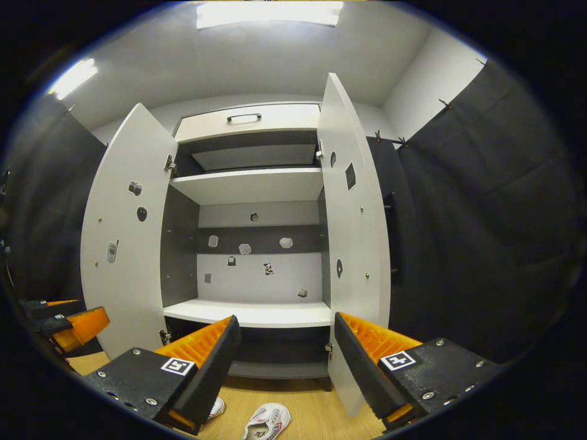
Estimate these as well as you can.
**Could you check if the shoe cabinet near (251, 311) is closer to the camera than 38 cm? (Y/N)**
N

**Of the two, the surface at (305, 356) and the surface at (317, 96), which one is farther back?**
surface at (317, 96)

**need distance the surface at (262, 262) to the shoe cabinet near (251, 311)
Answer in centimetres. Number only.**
25

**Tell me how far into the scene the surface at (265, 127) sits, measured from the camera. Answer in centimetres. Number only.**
59

